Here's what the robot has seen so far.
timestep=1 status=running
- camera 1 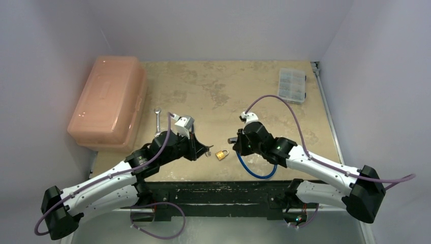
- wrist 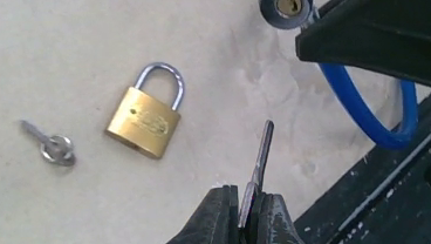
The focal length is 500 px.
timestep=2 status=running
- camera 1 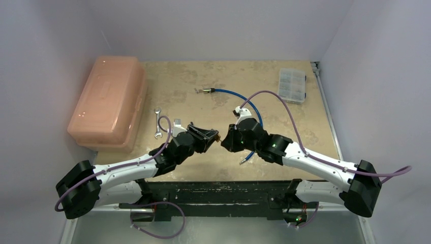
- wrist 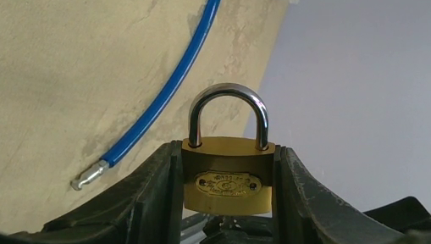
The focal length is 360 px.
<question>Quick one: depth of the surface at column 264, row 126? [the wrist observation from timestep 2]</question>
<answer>135 millimeters.</answer>
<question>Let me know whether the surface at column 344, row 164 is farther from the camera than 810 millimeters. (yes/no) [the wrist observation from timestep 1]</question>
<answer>No.</answer>
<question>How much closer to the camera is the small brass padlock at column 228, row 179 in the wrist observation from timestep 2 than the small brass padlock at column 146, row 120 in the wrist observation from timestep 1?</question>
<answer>169 millimeters.</answer>
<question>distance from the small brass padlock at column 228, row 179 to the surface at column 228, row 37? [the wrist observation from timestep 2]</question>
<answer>376 millimeters.</answer>
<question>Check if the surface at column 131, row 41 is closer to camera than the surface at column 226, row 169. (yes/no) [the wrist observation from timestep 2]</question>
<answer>No.</answer>
